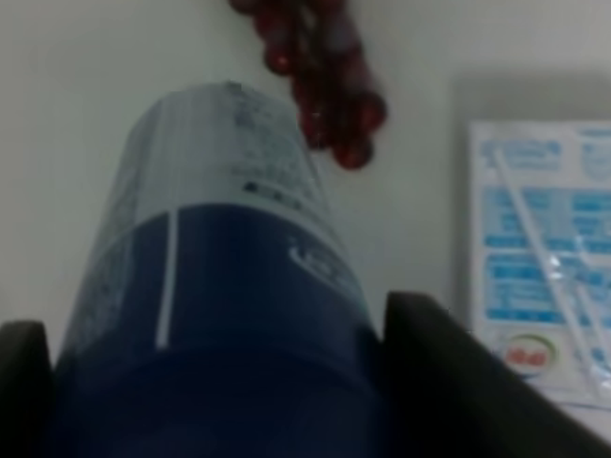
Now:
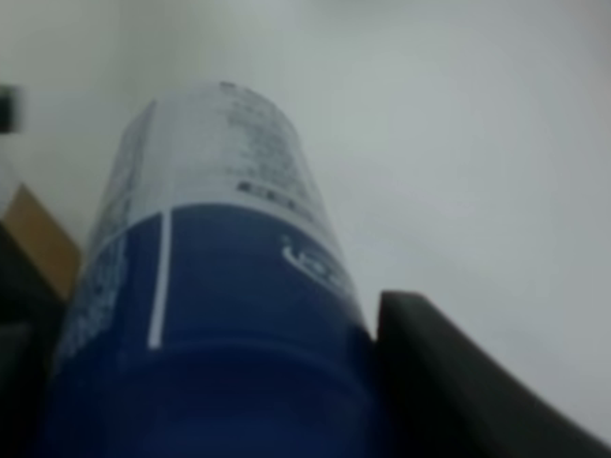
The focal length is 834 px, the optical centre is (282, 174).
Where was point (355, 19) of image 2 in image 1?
out of view
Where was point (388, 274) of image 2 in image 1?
[58, 222]
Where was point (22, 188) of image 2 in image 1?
out of view
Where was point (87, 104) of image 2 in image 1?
out of view
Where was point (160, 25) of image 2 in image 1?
out of view
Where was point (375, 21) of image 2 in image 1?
out of view
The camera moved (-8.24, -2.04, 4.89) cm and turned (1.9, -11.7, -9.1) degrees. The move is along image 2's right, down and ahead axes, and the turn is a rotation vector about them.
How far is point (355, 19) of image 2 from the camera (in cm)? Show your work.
In image 1: out of view, so can't triangulate
Depth by eye ≈ 43.0 cm
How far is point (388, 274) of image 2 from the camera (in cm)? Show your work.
In image 1: (58, 222)
Lens distortion: small
Corrected for the turn = (58, 222) rotated by (-1.9, 11.7, 9.1) degrees = (226, 226)
Shift in x = 226 − 388 = -162 px
Pixels from centre = 226 − 282 = -56 px
Depth = (focal length × move right − pixels from centre × move ahead) ÷ shift = (834 × (-8.24) − (-56) × 4.89) ÷ (-162) = (-6872.16 − (-273.84)) ÷ (-162) = -6598.32 ÷ (-162) = 40.7 cm
